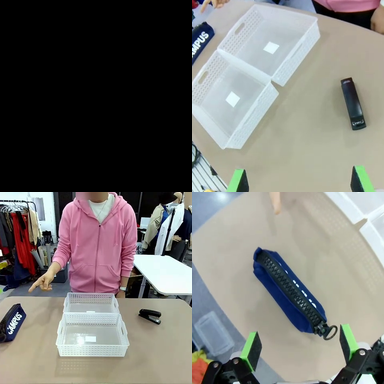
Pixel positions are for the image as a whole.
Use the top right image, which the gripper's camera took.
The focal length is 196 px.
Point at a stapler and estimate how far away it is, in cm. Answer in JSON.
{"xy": [353, 103], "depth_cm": 41.1}
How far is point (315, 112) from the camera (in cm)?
48.3
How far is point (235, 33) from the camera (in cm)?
63.2
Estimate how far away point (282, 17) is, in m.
0.584
